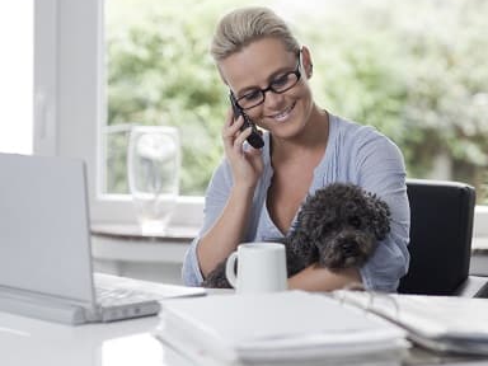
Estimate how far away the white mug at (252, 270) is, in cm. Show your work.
Opposite edges: (225, 267), (287, 267)
Real size ≈ 10.4 cm
Size in the image = 287 − 225 = 62 px
Focal length ≈ 1830 px
Distance = focal length × real size / size in the image = 1830 × 10.4 / 62 = 307.0 cm
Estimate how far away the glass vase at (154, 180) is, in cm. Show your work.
Opposite edges: (154, 126), (154, 234)
Real size ≈ 27.5 cm
Size in the image = 234 − 126 = 108 px
Distance = focal length × real size / size in the image = 1830 × 27.5 / 108 = 466.0 cm
